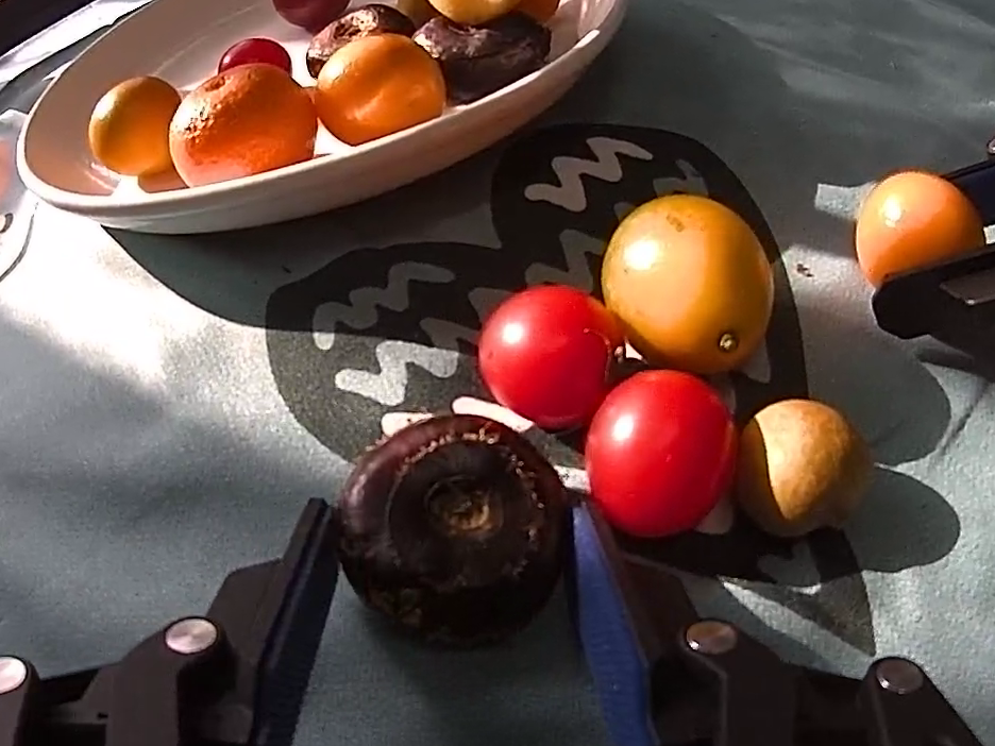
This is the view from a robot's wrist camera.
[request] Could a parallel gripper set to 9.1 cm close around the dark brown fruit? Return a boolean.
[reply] True
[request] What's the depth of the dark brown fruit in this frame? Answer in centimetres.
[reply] Around 11.0 cm
